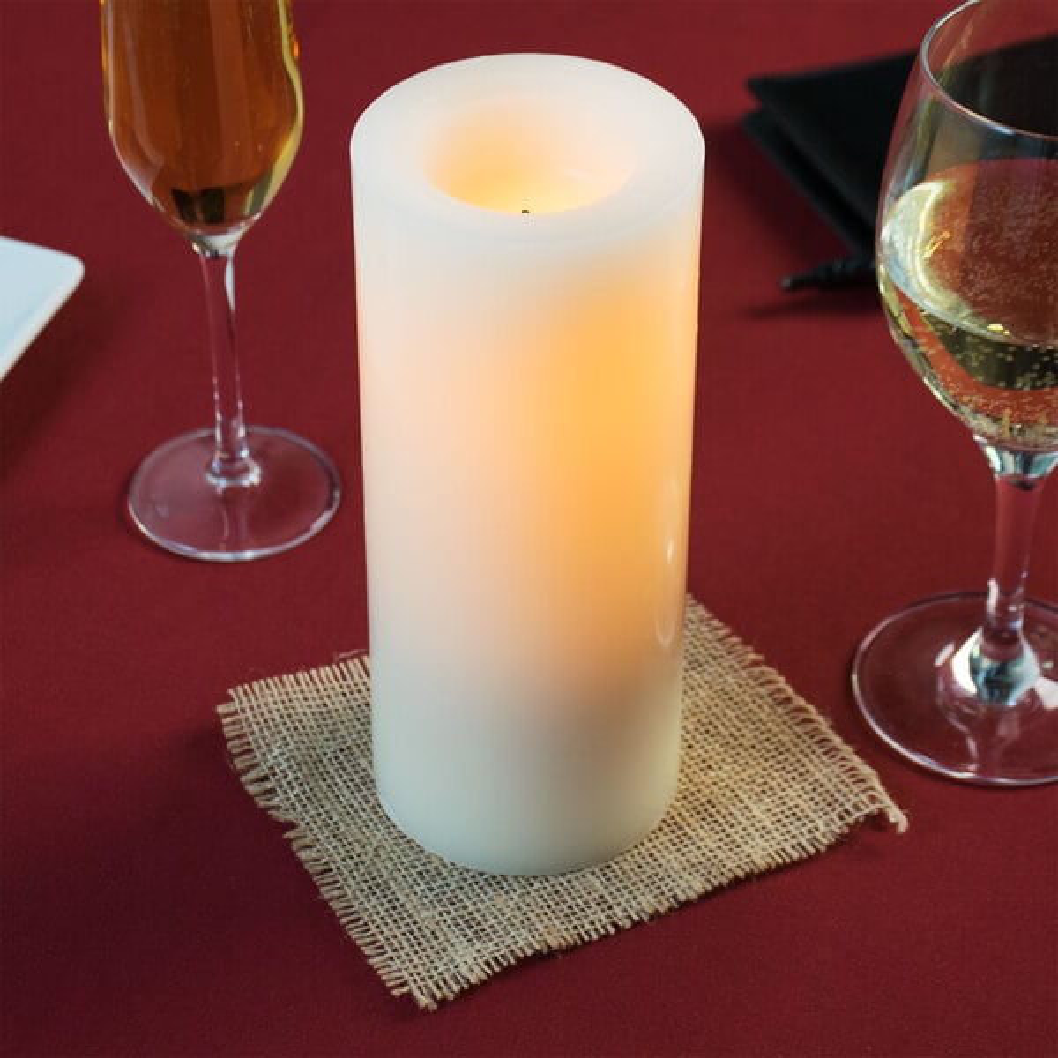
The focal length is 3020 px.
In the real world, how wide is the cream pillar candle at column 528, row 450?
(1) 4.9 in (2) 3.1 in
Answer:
(2)
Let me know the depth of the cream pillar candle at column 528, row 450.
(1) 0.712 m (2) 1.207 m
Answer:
(1)
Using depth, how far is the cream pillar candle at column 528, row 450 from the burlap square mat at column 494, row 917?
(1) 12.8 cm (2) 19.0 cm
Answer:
(1)
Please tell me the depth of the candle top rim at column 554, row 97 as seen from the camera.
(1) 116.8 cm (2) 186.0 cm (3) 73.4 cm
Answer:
(3)
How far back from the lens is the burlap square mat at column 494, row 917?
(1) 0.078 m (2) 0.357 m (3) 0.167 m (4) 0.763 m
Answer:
(4)
